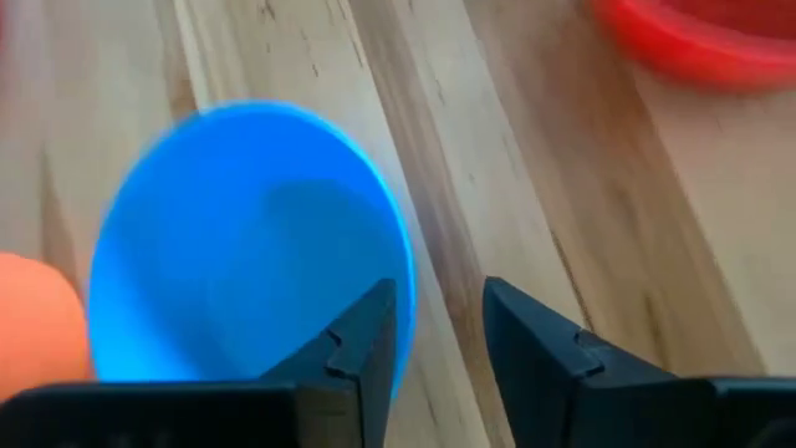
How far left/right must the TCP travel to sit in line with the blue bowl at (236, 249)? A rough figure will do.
left 8cm
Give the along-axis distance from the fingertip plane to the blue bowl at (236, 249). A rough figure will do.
6cm
